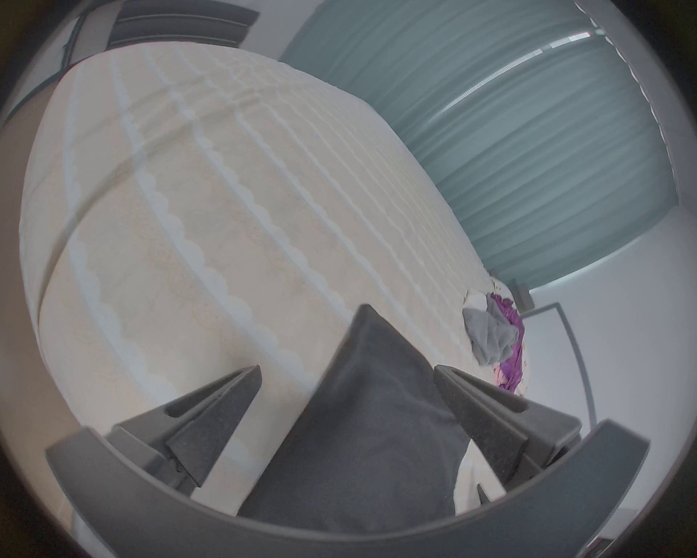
Question: How far off is the surface at [467, 208] from the surface at [228, 132] (m)? Just the number.
Answer: 1.621

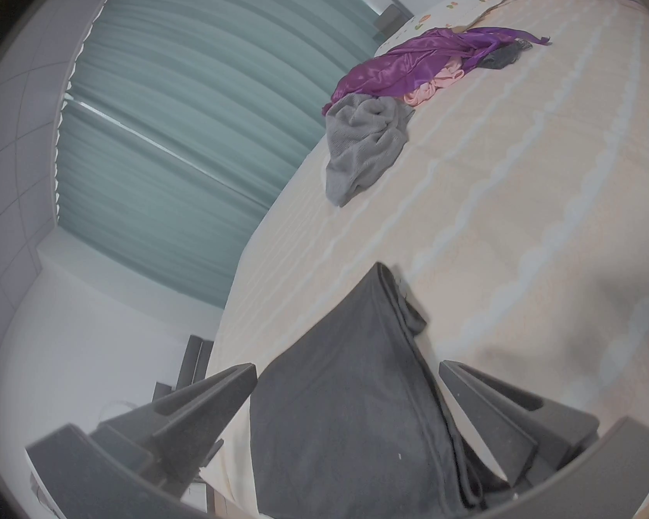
Question: How far off is the surface at [376, 413] from the surface at [442, 123] (m)? Just the number.
Answer: 0.354

